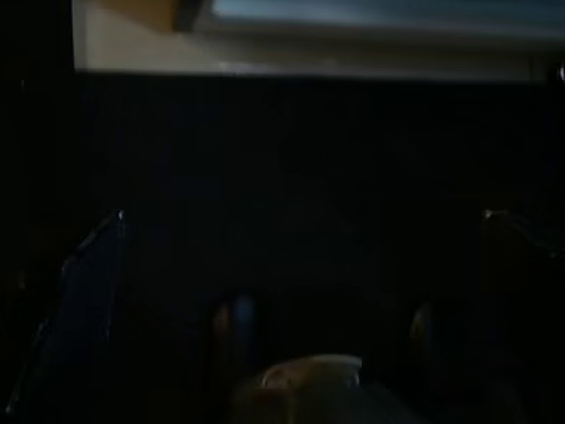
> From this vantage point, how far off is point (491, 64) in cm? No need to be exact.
79
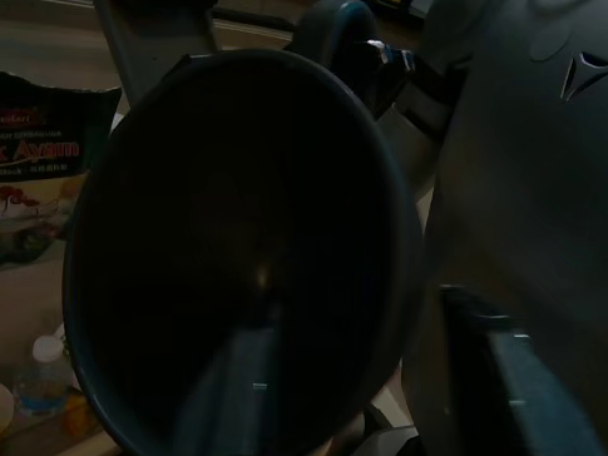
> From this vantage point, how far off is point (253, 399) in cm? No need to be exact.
7
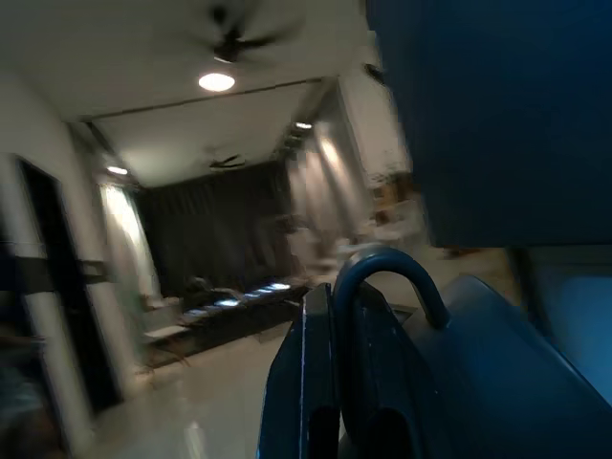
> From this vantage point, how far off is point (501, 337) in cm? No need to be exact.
8
